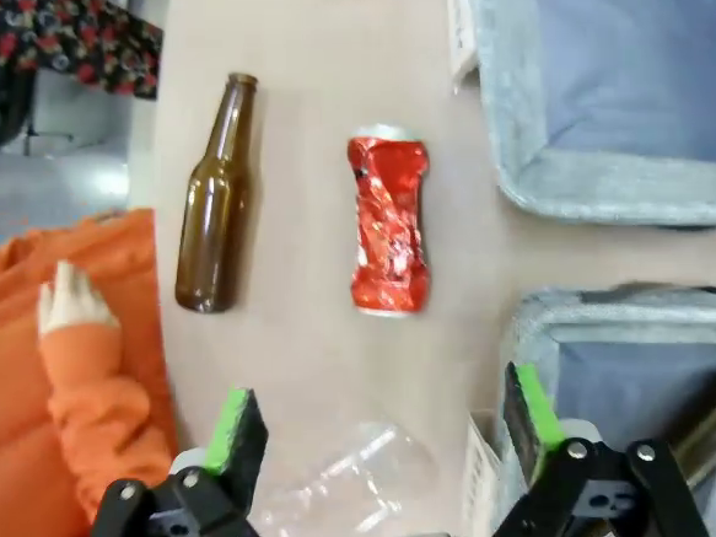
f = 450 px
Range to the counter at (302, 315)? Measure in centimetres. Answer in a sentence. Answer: Relative to the camera, the counter at (302, 315) sits at a depth of 36.1 cm.
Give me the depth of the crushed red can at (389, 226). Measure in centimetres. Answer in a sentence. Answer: Seen from the camera, the crushed red can at (389, 226) lies at a depth of 28.4 cm.
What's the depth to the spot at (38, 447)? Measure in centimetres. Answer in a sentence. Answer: The spot at (38, 447) appears at a camera distance of 31.4 cm.
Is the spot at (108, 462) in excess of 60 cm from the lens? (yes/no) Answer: No
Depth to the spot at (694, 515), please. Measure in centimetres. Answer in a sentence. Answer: The distance between the lens and the spot at (694, 515) is 6.1 cm.
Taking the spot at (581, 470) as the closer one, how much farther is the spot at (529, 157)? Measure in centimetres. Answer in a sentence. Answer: Compared with the spot at (581, 470), the spot at (529, 157) is farther from the lens by 18.5 cm.
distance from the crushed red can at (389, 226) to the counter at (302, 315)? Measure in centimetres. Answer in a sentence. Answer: The straight-line distance between the crushed red can at (389, 226) and the counter at (302, 315) is 12.0 cm.
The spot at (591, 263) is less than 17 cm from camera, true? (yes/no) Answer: No
